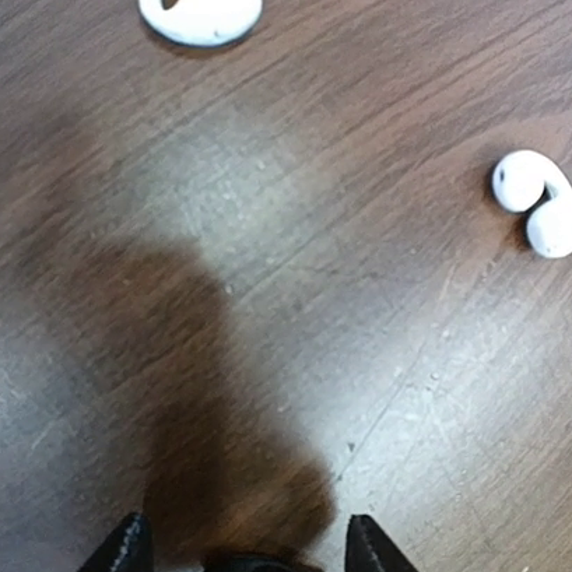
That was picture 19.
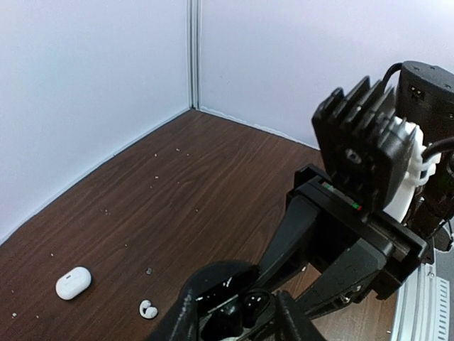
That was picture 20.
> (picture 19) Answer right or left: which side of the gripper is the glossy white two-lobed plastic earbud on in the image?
Right.
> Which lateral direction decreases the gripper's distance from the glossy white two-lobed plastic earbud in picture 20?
Left.
